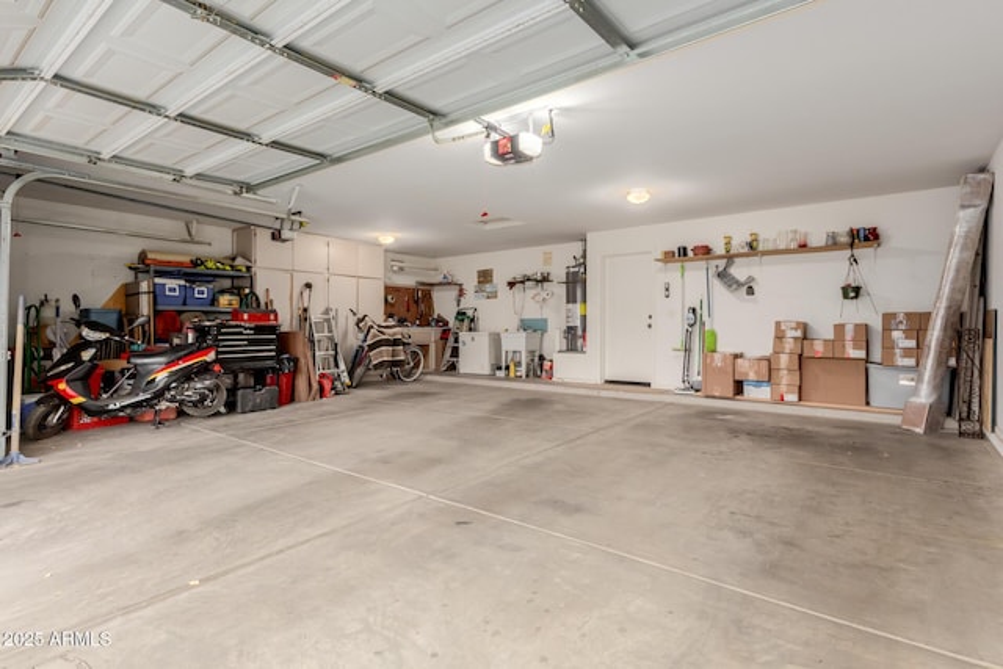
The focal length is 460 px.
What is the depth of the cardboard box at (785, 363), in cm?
585.2
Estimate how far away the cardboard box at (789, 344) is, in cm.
587.5
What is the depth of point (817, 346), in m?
5.717
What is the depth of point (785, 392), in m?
5.855
